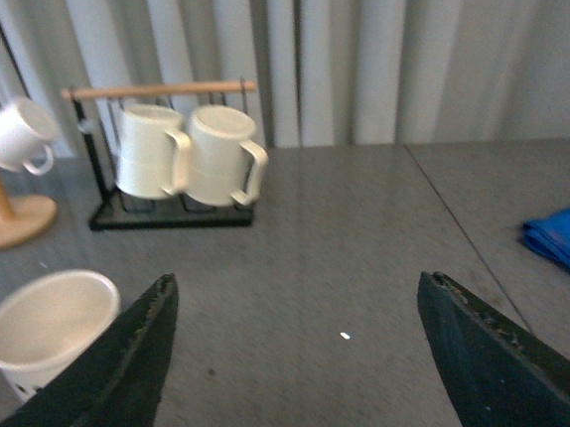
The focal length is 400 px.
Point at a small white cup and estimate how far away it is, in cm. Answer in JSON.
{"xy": [17, 131], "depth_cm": 48.4}
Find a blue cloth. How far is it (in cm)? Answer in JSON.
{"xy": [546, 235], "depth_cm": 43.6}
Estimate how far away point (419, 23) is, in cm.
64.7
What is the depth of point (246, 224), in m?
0.531
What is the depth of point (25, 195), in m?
0.652
